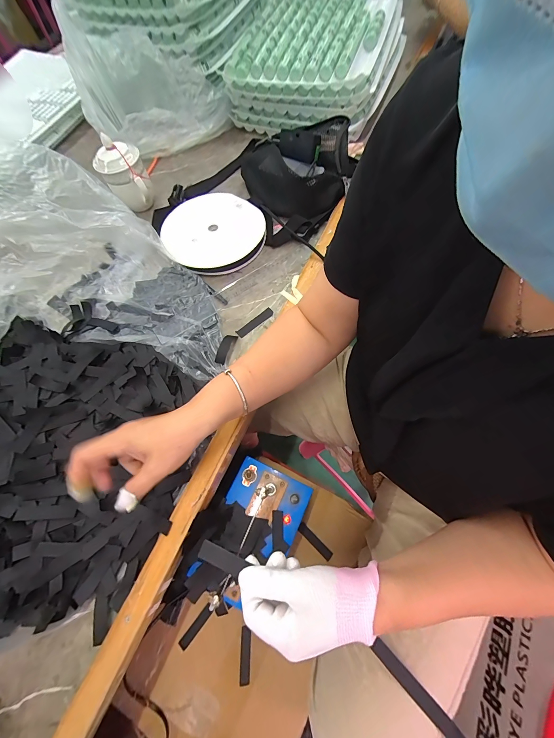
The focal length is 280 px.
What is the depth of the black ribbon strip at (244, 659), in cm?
44.0
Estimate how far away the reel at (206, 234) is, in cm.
52.9
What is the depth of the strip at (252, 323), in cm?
46.3
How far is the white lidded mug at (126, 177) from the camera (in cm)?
53.6
